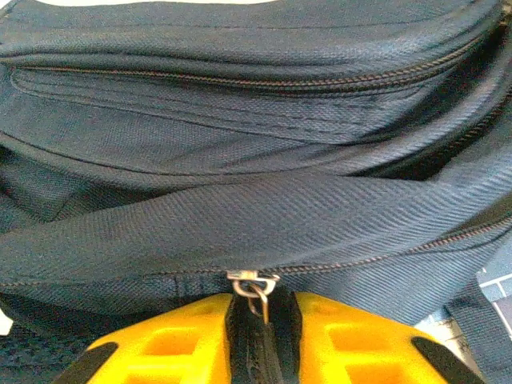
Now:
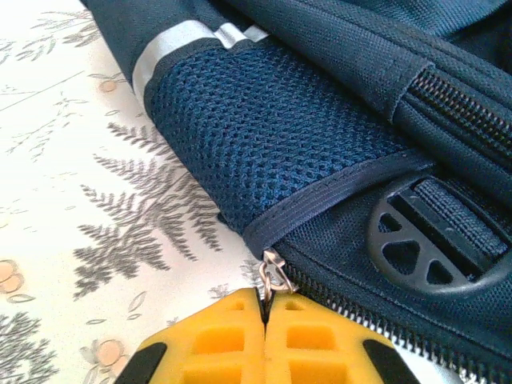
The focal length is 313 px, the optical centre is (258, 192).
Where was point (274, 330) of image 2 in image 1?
on the gripper
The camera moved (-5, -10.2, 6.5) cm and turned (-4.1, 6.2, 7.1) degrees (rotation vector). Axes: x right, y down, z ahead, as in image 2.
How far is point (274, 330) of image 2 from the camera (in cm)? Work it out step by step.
Same point in image 1: it moves with the camera, so can't triangulate
Estimated depth ≈ 6.8 cm
